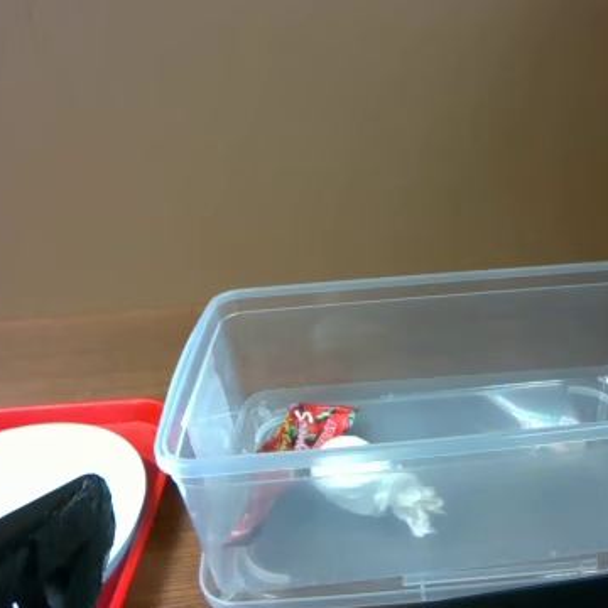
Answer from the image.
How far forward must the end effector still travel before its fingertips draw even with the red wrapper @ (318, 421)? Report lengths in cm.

24.9 cm

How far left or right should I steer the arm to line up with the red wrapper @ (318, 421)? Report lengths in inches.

Left by 1.7 in

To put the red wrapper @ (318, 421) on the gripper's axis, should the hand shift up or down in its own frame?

Down

